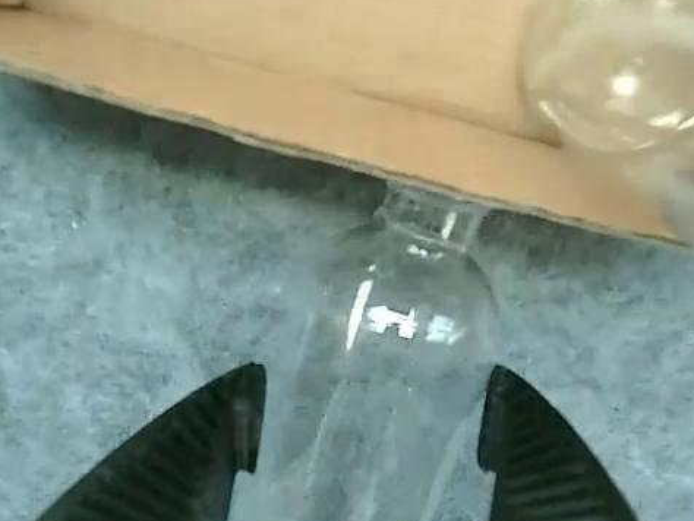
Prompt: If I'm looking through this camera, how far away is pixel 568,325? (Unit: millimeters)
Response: It's about 151 millimeters away.

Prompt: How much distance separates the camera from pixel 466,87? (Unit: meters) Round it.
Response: It's 0.13 meters away.

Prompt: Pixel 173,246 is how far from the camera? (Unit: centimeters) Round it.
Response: It's 14 centimeters away.

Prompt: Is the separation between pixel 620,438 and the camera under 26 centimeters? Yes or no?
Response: yes

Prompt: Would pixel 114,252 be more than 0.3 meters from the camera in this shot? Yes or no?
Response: no

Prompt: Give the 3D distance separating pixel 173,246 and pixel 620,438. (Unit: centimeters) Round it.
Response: I'd say 12 centimeters.

